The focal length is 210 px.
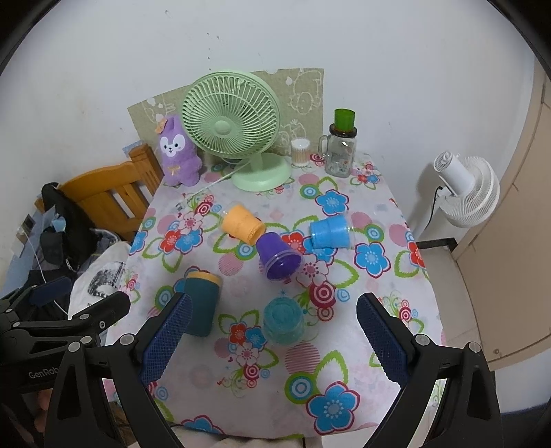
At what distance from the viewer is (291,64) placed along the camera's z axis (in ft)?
1.401

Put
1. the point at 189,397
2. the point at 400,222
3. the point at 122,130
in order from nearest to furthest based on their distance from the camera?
the point at 189,397
the point at 400,222
the point at 122,130

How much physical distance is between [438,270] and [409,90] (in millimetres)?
1151

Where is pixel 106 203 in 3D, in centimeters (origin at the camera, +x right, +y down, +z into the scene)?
(-74.4, -14.4, 72.1)

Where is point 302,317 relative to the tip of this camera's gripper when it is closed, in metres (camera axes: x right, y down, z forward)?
(0.039, 0.078, 0.152)

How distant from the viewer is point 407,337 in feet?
0.221

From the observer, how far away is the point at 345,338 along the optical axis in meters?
0.315

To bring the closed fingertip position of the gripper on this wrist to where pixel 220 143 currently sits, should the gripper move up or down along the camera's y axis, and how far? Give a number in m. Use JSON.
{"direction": "up", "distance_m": 0.231}

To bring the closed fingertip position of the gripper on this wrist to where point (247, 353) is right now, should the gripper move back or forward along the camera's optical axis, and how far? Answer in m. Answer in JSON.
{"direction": "forward", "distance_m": 0.188}

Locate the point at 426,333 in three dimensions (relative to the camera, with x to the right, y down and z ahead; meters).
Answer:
(0.285, 0.182, 0.288)

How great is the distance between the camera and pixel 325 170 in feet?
1.889

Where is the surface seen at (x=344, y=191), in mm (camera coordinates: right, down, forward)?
(185, -116, 526)

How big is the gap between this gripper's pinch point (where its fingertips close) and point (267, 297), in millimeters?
260

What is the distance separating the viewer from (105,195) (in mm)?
684

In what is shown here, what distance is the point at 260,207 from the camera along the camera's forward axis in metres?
0.520

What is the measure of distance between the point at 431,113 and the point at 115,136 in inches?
43.57

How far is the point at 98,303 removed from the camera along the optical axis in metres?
0.098

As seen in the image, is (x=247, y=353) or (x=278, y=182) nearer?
(x=247, y=353)

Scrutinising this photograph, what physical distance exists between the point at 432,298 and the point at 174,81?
829 millimetres

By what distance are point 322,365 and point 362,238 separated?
0.274 metres

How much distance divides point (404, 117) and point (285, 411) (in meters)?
0.830

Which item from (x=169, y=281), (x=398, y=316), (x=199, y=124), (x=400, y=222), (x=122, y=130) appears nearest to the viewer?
(x=398, y=316)

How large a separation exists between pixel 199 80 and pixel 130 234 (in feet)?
2.812

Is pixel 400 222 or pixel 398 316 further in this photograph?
pixel 400 222

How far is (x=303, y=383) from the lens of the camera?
0.278 metres

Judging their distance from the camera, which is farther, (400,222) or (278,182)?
(278,182)

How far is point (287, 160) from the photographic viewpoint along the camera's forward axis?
630mm
